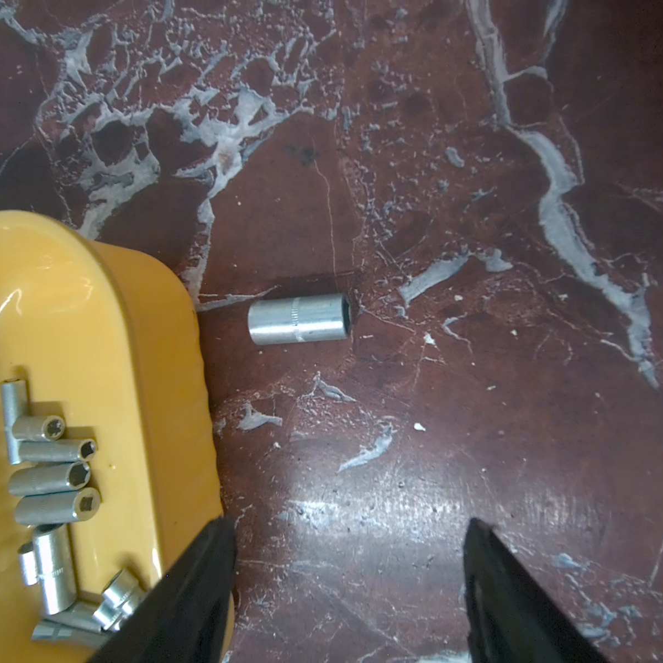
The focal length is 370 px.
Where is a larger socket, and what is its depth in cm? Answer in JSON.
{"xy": [300, 318], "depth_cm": 16.9}
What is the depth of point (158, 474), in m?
0.146
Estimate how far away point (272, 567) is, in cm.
20.8
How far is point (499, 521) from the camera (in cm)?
17.8
